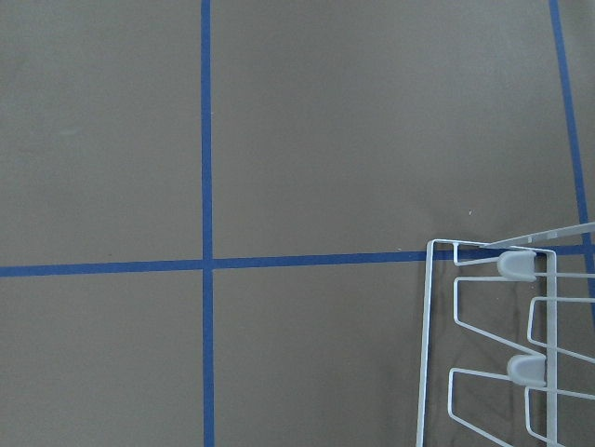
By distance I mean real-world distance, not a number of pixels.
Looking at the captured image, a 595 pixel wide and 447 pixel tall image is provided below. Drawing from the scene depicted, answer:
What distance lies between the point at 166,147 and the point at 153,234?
0.092 metres

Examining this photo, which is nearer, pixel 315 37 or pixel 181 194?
pixel 181 194

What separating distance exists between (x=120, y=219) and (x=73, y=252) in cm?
5.6

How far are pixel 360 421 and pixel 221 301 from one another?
0.181m

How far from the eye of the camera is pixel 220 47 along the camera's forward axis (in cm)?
47.4

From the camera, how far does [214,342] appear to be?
1.408 ft

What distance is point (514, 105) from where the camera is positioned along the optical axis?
48.0cm

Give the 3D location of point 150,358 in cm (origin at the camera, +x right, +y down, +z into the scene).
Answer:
(-14.5, 13.0, 42.5)

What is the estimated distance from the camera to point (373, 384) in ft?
1.410

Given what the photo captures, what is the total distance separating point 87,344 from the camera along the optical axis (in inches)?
16.70

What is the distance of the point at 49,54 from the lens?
46.5 cm

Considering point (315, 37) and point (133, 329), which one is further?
point (315, 37)

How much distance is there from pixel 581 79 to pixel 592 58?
31 mm

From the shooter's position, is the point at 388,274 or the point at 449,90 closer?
the point at 388,274

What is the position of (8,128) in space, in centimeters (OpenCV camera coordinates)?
(-30.3, -10.2, 45.1)

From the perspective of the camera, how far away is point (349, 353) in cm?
43.3

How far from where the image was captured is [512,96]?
1.580 ft

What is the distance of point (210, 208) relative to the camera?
0.448m

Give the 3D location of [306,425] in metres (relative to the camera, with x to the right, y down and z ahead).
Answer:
(0.009, 0.195, 0.422)

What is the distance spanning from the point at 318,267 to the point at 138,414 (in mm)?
226

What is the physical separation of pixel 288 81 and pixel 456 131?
192mm
